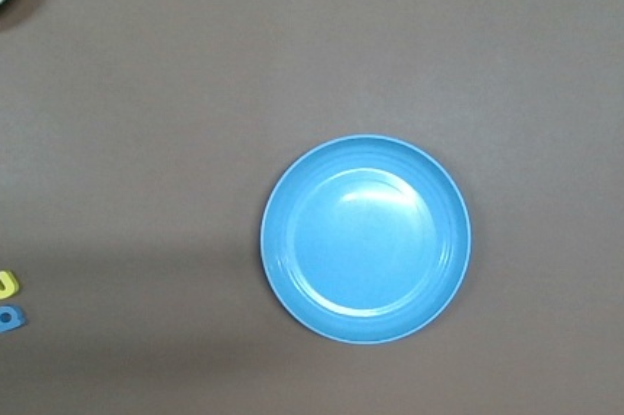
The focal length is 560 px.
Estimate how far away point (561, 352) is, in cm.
57.9
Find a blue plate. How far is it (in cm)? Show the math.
Pixel: (367, 226)
Edge pixels: (261, 239), (469, 239)
Apparent size = 469 - 261 = 208 px
True size ≈ 19.7 cm
Distance = focal length · true size / apparent size = 560 · 19.7 / 208 = 53.0 cm
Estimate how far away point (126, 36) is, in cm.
50.7
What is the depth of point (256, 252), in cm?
54.7
